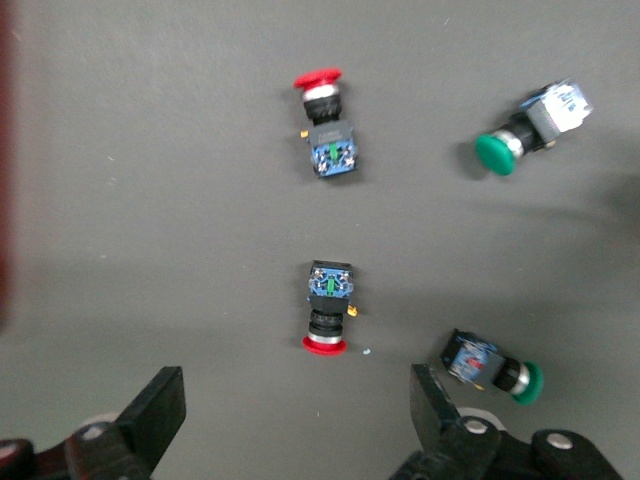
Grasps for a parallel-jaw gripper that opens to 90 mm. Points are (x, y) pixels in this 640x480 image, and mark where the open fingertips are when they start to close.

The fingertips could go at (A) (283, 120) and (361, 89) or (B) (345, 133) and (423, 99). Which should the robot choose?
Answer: A

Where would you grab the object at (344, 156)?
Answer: [[288, 136], [360, 120]]

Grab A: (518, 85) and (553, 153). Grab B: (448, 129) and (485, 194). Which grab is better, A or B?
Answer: A

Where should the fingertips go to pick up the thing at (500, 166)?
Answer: [[501, 99], [544, 158]]

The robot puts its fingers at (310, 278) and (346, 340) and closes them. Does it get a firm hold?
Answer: No

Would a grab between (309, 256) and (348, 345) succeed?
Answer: Yes

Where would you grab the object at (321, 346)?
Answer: [[297, 301], [358, 306]]

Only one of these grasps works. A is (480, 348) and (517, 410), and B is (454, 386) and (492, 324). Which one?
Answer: B

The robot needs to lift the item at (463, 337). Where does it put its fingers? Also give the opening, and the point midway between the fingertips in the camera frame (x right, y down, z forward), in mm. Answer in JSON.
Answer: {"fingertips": [[474, 389], [505, 335]], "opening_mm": 58, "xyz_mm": [151, 108, 350]}

